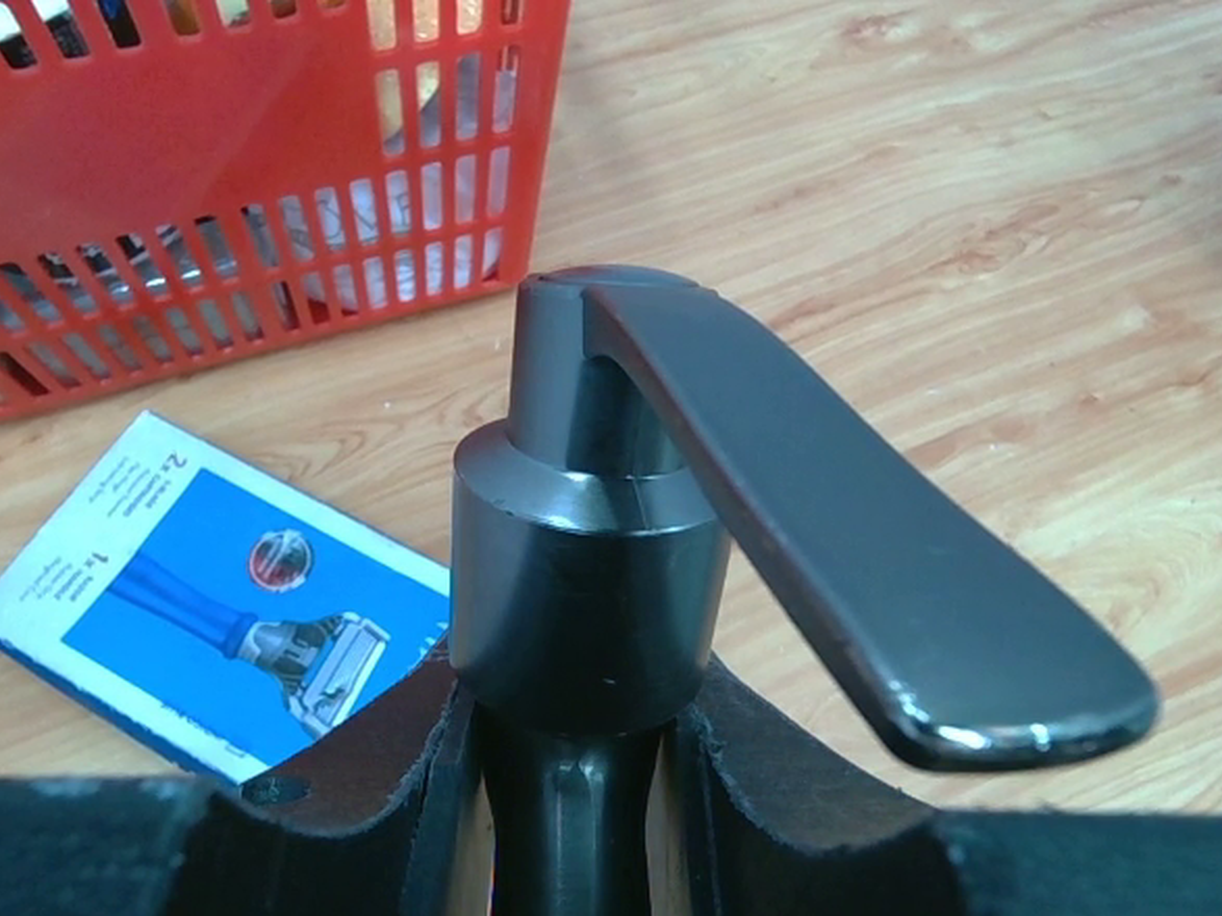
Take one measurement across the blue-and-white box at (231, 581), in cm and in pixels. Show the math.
True size ≈ 11.3 cm
Edges: (134, 733), (292, 488)
Size in the image = sqrt((292 - 134)^2 + (733 - 488)^2) = 292 px
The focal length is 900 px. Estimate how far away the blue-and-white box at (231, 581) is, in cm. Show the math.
Distance = focal length * true size / size in the image = 900 * 11.3 / 292 = 34.8 cm
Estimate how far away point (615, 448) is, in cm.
9.1
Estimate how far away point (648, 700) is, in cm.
9.9
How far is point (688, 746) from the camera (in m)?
0.09
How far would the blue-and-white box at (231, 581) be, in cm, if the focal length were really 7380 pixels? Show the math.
Distance = focal length * true size / size in the image = 7380 * 11.3 / 292 = 285.6 cm
